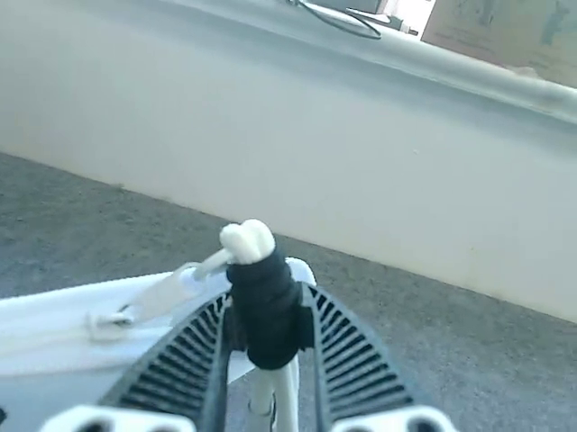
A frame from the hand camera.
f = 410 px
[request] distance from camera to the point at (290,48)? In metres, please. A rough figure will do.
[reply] About 0.48 metres from the camera.
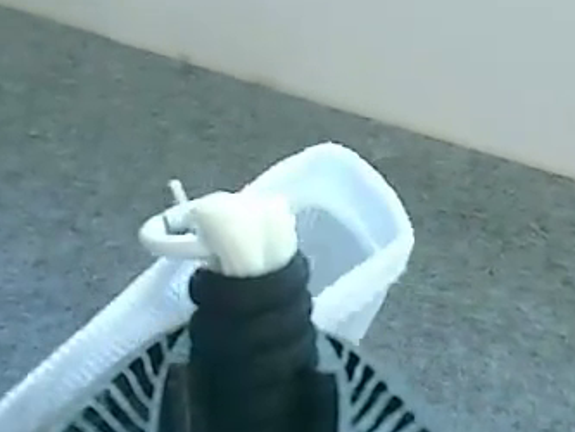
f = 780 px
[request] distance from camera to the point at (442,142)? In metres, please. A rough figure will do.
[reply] About 0.44 metres from the camera.
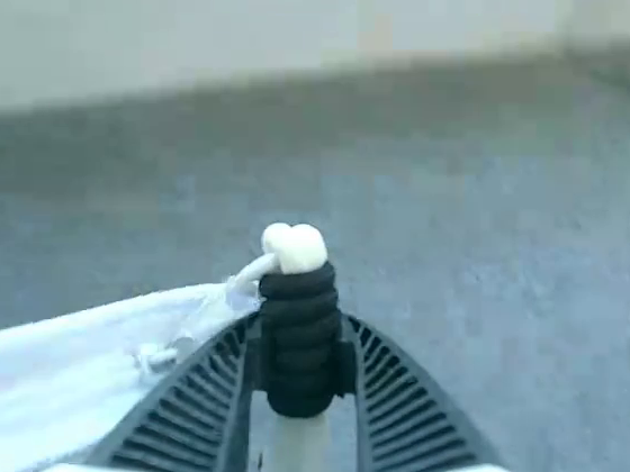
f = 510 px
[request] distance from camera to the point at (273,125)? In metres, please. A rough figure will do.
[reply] About 0.39 metres from the camera.
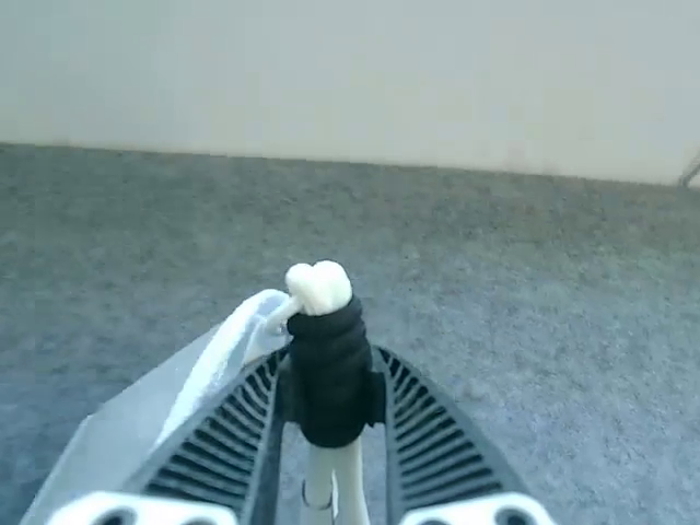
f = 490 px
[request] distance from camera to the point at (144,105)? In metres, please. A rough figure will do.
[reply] About 0.44 metres from the camera.
